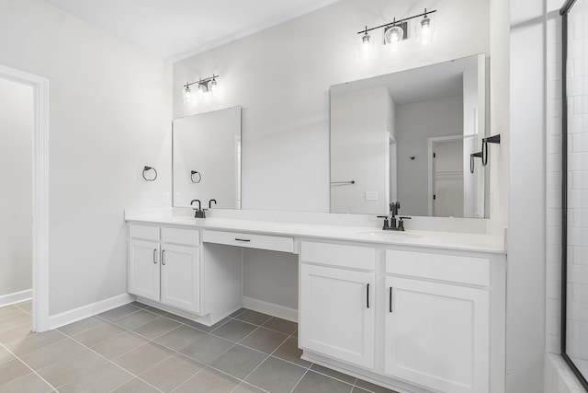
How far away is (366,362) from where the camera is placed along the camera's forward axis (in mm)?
1595

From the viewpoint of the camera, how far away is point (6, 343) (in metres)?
2.08

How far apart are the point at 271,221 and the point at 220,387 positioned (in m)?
1.35

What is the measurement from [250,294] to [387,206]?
1.63m

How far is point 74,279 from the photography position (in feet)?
8.18

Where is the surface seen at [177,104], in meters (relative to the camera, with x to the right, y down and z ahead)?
(-1.43, -1.13, 3.32)

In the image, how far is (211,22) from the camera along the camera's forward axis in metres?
2.62

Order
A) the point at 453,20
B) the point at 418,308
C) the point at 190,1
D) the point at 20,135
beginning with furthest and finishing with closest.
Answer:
the point at 20,135, the point at 190,1, the point at 453,20, the point at 418,308

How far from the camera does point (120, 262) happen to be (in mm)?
2855

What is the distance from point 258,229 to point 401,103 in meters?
1.44

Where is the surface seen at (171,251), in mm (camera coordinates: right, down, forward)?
(-1132, 509, 2494)

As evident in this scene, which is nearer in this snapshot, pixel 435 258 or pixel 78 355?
pixel 435 258

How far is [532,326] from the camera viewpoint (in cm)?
123

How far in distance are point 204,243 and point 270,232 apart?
2.40 ft

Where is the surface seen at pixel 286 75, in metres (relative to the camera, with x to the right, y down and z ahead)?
(-0.07, -1.14, 2.55)

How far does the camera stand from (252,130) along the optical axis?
8.98 feet

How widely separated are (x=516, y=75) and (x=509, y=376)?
140 cm

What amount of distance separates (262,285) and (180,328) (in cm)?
79

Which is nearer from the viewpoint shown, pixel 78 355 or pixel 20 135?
pixel 78 355

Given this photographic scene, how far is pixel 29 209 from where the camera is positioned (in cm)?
306

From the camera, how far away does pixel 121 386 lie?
1620mm

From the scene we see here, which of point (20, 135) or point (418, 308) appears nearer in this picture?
point (418, 308)

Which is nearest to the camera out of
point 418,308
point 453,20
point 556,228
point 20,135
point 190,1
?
point 556,228
